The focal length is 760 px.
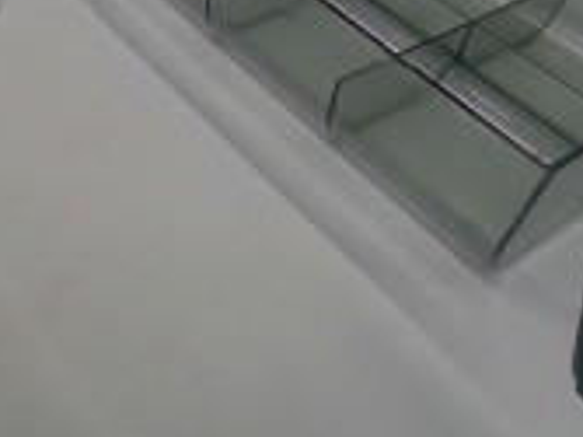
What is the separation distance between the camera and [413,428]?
0.597 ft

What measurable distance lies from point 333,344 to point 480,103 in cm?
10.5

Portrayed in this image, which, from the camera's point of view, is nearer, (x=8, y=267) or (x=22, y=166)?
(x=8, y=267)

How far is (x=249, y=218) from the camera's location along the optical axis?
212 mm

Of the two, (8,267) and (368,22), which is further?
(368,22)

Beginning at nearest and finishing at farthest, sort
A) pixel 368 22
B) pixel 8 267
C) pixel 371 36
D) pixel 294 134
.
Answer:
pixel 8 267 → pixel 371 36 → pixel 294 134 → pixel 368 22

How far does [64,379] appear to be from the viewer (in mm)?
167

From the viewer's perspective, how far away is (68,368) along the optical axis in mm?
169

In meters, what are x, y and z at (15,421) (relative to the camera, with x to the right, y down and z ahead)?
(-0.059, 0.044, 0.158)

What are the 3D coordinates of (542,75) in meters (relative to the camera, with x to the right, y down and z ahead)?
(0.084, -0.049, 0.274)

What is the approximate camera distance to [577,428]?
19.3 centimetres

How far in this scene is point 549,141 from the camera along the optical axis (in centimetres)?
25.3

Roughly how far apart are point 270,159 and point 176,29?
0.223 feet

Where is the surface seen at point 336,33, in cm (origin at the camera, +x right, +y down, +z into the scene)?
(1.2, -5.0, 21.0)

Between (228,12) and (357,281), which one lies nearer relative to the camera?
(357,281)

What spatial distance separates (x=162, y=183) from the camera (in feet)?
0.70

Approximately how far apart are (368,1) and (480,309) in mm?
126

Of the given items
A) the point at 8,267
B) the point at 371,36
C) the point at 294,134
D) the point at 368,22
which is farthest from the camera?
the point at 368,22

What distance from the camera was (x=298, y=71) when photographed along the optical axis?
0.23 metres

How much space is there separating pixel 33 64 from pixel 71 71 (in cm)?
1.3

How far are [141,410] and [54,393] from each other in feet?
0.07

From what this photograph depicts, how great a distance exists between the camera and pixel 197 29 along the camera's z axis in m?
0.26

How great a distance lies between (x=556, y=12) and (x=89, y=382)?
21.5cm
